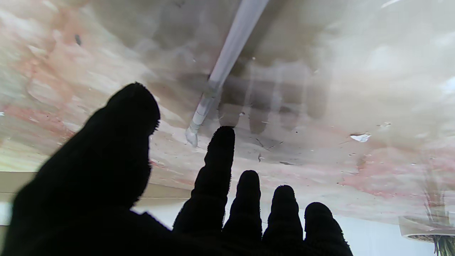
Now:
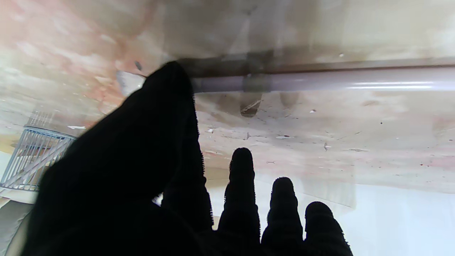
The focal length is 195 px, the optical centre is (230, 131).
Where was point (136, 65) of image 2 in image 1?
[75, 39]
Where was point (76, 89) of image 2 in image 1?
[3, 58]
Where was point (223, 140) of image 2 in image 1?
[165, 144]
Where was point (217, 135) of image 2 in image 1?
[158, 137]
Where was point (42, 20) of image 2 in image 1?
out of view
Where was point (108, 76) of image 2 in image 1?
[43, 47]
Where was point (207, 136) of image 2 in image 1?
hidden
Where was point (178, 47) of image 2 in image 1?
[118, 27]
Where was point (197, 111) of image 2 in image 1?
hidden
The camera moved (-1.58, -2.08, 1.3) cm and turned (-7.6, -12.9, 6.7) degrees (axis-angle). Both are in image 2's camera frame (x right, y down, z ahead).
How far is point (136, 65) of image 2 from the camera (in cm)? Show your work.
Match in image 1: (75, 39)
Lens distortion: small
With the camera's turn undone = (75, 39) rotated by (7.6, 12.9, -6.7) degrees = (120, 37)
Disparity in y = 37 - 65 = -28 px
Pixels from centre = 37 - 131 = -94 px
Depth = (focal length · move down - pixels from centre · move ahead) / disparity = (195 · (-2.08) - (-94) · 1.3) / (-28) = (-405.6 - (-122.2)) / (-28) = -283.4 / (-28) = 10.1 cm
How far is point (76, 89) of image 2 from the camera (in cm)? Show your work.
Match in image 1: (3, 58)
Lens distortion: too large to triangulate
Estimated depth ≈ 14.0 cm
